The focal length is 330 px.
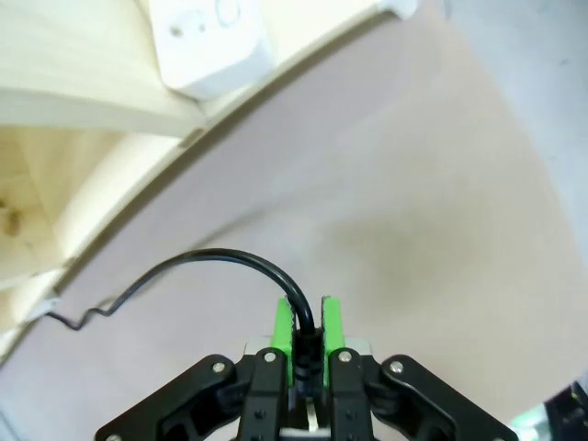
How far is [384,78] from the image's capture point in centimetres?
24.8

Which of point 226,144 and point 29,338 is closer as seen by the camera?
point 226,144

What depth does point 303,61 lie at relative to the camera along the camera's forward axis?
26.1 cm

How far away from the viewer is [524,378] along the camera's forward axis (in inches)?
10.05

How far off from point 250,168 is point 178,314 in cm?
17.4

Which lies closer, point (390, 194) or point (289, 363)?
point (289, 363)

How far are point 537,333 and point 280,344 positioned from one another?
27.9 cm

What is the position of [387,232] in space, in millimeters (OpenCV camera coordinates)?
(77, 4, 269)

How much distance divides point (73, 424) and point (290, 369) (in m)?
0.636

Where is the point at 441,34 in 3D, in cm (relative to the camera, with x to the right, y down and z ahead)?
(12.4, -16.4, 22.9)

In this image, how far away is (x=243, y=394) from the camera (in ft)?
0.315

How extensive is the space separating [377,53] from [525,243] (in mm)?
206

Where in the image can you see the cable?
(220, 255)

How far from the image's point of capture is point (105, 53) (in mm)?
147

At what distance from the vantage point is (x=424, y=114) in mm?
246

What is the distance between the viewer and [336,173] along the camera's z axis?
271 millimetres

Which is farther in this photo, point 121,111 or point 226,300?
point 226,300

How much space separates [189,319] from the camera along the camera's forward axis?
0.330 metres
